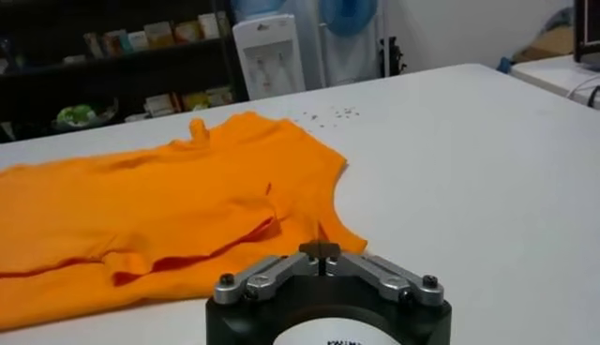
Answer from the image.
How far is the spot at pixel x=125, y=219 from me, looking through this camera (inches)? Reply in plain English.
It's roughly 12.9 in from the lens.

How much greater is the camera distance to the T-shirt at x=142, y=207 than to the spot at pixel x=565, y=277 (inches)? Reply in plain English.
Roughly 6.0 in.

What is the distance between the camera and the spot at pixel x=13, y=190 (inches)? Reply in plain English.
Looks like 17.2 in.

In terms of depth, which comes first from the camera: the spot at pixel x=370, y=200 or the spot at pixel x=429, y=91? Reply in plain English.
Closer: the spot at pixel x=370, y=200

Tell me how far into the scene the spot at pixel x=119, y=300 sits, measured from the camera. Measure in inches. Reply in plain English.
The spot at pixel x=119, y=300 sits about 9.0 in away.

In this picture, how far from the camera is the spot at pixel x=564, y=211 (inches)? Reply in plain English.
The depth is 9.5 in.

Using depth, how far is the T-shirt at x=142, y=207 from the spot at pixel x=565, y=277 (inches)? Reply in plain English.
Around 15.0 in.

